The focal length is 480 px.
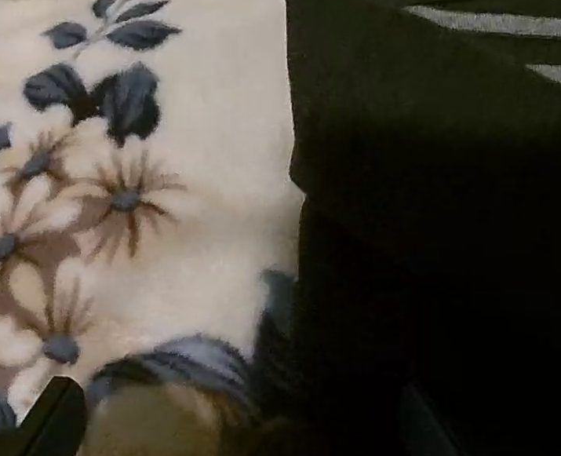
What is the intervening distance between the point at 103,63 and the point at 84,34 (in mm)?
21

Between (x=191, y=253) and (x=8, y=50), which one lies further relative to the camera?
(x=8, y=50)

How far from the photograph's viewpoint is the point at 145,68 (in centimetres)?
15.8

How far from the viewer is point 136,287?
0.136 metres

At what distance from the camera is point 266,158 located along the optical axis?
0.469ft

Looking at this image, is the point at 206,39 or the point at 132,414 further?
the point at 206,39

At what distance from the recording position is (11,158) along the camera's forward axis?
155 mm

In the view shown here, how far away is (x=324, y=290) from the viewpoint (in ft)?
0.416

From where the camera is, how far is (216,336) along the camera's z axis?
0.131 metres

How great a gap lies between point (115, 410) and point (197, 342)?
0.032m

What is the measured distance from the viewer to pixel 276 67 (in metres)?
0.152

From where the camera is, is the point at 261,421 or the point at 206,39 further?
the point at 206,39

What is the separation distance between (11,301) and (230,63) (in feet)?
0.353

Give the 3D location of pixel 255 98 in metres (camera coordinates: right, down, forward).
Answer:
(-0.008, -0.041, 0.149)

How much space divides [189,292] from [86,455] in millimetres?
59

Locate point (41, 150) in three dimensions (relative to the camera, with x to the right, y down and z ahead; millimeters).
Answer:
(-84, -28, 154)

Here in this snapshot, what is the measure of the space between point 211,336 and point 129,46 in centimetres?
10.8

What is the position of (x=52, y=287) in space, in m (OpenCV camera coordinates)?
(-0.071, 0.018, 0.138)

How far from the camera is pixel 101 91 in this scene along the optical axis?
15.8 centimetres

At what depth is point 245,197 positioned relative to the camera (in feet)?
0.460

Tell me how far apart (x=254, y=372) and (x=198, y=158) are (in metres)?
0.066
